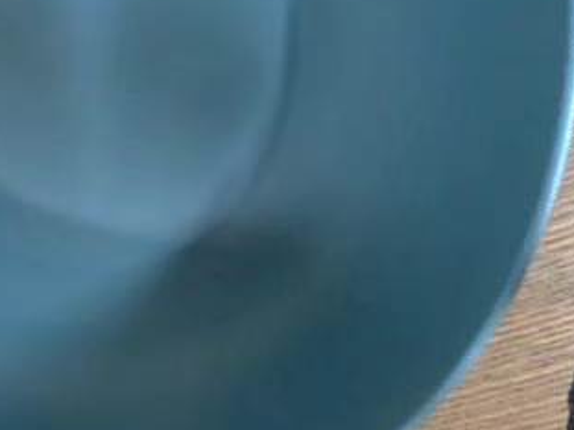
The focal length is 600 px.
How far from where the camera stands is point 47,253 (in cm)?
15.0

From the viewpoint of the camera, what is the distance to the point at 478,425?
0.526 ft

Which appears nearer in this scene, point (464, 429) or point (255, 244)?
point (255, 244)

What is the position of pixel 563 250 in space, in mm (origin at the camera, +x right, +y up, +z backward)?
(61, -8, -136)

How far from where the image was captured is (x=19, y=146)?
5.64 inches

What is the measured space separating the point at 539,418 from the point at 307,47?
4.31 inches

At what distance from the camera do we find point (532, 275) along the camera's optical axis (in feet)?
0.459

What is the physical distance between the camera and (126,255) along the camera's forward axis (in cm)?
15.0

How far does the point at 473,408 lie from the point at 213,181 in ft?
0.290

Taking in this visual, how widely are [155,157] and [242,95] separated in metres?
0.027

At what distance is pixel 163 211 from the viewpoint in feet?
0.477

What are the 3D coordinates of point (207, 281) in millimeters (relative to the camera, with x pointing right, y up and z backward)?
(-19, -16, -145)

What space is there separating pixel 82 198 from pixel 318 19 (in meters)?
0.073

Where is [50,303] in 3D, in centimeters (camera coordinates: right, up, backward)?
(-5.9, -2.2, -14.8)

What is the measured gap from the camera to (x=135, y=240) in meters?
0.149

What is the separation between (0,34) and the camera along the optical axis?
13.3 cm

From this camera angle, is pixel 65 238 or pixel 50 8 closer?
pixel 50 8

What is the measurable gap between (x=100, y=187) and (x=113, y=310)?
3.1 centimetres

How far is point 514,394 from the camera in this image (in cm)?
15.4
